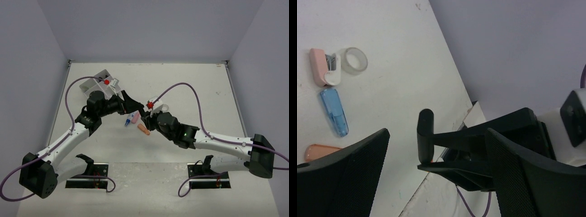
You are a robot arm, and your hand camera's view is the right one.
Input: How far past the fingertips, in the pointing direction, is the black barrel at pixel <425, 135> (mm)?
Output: Estimated 25 mm.
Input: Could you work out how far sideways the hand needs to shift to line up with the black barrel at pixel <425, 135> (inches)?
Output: Looks like 0.5 in to the left.
